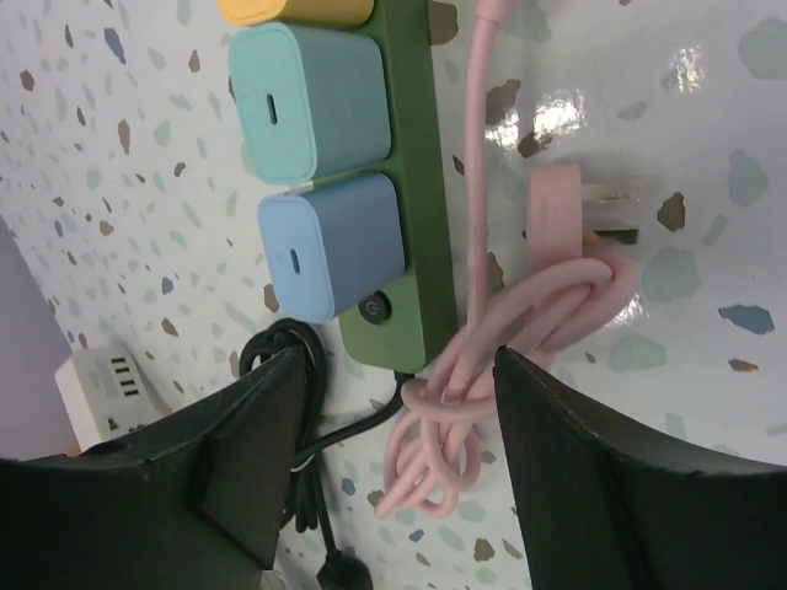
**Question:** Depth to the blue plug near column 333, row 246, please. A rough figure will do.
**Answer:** roughly 6 in

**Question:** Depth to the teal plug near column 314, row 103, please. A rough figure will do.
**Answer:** roughly 5 in

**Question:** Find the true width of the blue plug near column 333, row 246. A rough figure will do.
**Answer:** roughly 2 in

